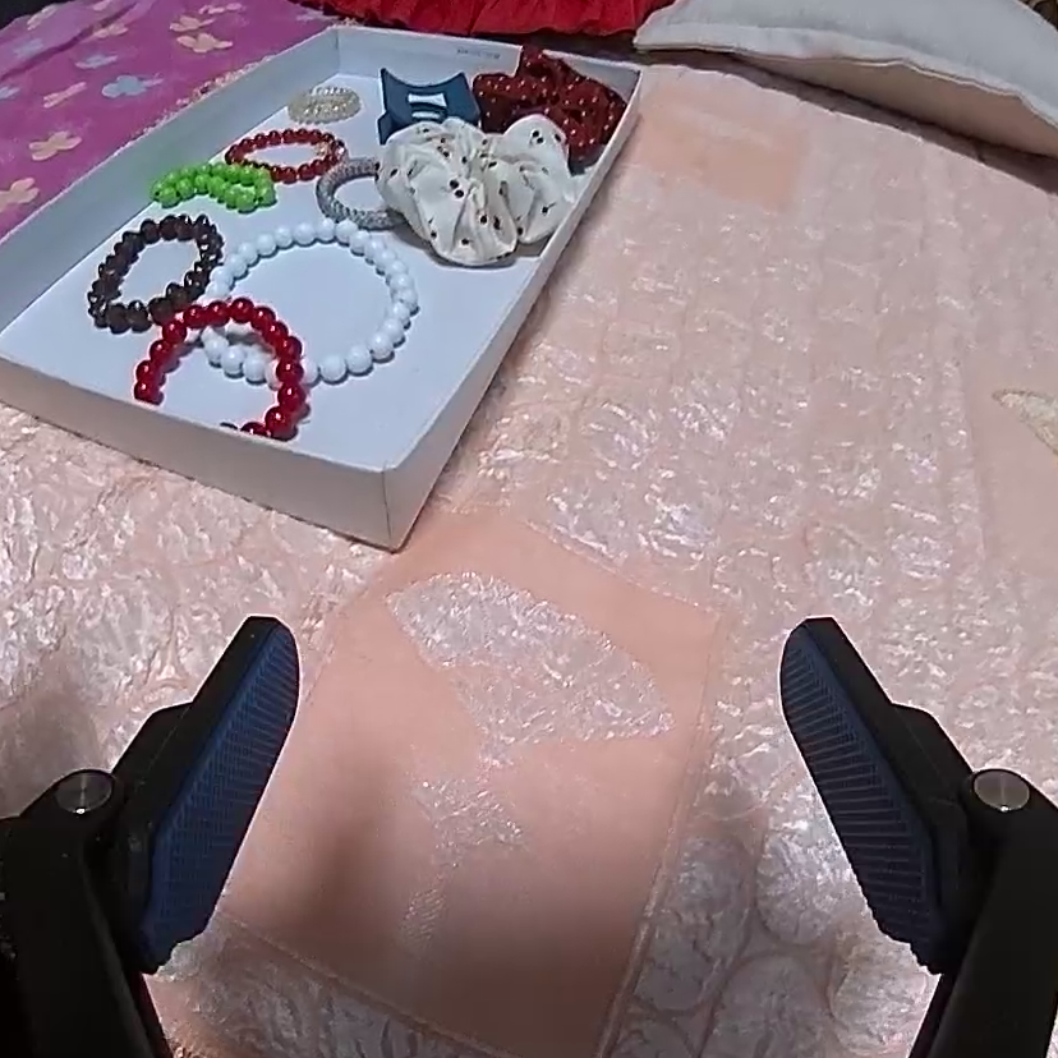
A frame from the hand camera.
Do you know how wide the white scrunchie is (centimeters)?
8.0 cm
Which one is closer to the lens, the tray or the pink bedspread near 544,912, in this image?
the pink bedspread
From where this photo was taken, how far away is the white scrunchie (centimeters)?
30.9 cm
